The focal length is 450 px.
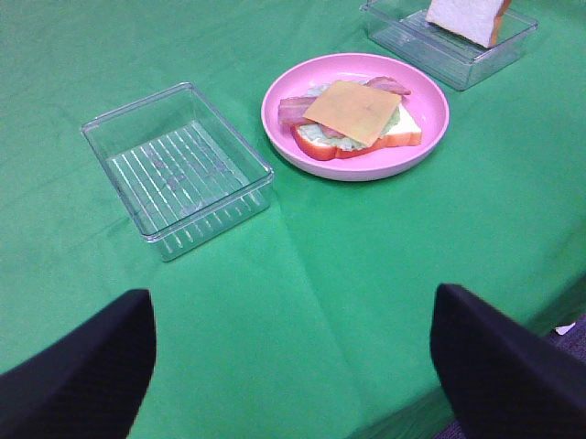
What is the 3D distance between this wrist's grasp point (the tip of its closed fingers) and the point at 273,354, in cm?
26.2

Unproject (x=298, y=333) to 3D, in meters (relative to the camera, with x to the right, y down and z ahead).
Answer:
(0.007, 0.111, 0.376)

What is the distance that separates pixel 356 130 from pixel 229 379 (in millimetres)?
279

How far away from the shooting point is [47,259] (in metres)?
0.44

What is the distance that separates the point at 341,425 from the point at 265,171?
0.748ft

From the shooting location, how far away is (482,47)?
2.078 ft

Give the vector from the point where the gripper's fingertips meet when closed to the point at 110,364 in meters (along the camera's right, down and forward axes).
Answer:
(-0.037, 0.002, -0.027)

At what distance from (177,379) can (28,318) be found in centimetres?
14.9

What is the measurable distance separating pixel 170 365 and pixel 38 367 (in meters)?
0.31

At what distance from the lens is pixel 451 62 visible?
1.851ft

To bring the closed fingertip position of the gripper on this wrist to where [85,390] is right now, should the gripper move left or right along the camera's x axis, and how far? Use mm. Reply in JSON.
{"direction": "left", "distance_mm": 37}

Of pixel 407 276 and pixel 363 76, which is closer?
pixel 407 276

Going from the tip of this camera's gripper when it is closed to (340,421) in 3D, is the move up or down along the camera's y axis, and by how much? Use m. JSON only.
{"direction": "down", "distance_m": 0.130}

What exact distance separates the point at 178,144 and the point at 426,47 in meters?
0.34

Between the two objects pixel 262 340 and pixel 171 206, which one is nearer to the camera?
pixel 262 340

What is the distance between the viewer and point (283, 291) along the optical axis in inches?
15.82

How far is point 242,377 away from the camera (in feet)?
1.16

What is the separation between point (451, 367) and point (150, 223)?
393mm

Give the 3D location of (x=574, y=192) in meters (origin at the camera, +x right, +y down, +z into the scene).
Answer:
(0.285, -0.007, 0.460)

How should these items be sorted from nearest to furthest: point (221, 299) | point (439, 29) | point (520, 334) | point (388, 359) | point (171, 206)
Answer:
point (520, 334), point (388, 359), point (221, 299), point (171, 206), point (439, 29)

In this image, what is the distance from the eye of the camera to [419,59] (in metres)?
0.60

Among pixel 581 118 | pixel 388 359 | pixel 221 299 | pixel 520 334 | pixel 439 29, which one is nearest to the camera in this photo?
pixel 520 334

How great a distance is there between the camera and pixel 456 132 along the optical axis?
0.53 metres

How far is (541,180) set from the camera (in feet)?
1.55

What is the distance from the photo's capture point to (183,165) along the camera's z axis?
511 mm

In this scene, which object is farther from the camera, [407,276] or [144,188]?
[144,188]

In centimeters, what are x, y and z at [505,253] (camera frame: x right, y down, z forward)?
(19.7, 5.0, 41.7)
